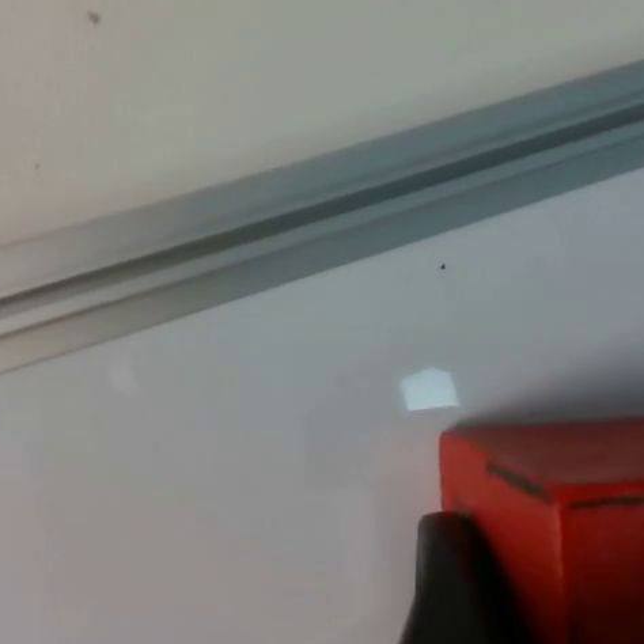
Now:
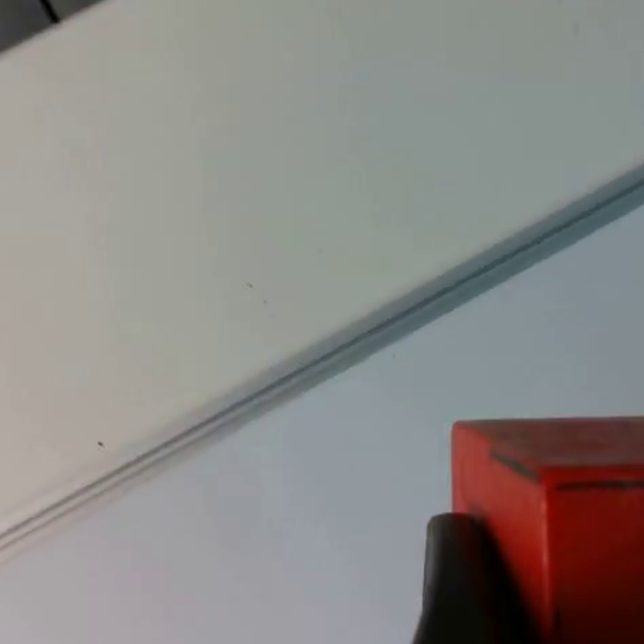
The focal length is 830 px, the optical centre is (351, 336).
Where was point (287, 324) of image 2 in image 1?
[120, 104]
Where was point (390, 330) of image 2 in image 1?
[414, 198]
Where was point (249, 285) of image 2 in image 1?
out of view
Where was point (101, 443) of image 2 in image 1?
out of view
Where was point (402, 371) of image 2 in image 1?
[423, 319]
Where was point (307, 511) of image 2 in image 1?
out of view
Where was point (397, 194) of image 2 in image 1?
out of view
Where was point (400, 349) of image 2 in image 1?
[428, 258]
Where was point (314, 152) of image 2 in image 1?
out of view
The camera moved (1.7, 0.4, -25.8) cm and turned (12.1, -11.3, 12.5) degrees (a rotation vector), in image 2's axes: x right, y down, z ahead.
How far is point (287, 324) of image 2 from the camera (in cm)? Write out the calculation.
In image 1: (120, 104)
Lens distortion: small
Without the rotation = (120, 104) rotated by (-12.1, 11.3, -12.5) degrees = (270, 323)
Disparity in x = 270 - 287 = -17 px
Pixels from centre = 270 - 351 = -81 px
Depth = (focal length · move right - pixels from centre · move ahead) / disparity = (830 · 1.7 - (-81) · (-25.8)) / (-17) = (1411 - 2089.8) / (-17) = -678.8 / (-17) = 39.9 cm
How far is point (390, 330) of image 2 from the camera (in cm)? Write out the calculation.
In image 1: (414, 198)
Lens distortion: small
Without the rotation = (414, 198) rotated by (-12.1, 11.3, -12.5) degrees = (567, 343)
Disparity in x = 567 - 390 = 177 px
Pixels from centre = 567 - 351 = 216 px
Depth = (focal length · move right - pixels from centre · move ahead) / disparity = (830 · 1.7 - 216 · (-25.8)) / 177 = (1411 - (-5572.8)) / 177 = 6983.8 / 177 = 39.5 cm
